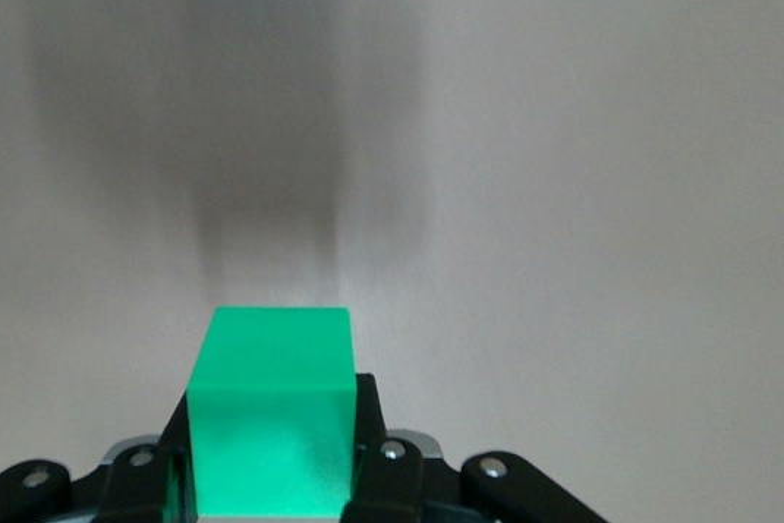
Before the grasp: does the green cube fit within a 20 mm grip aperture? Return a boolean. False
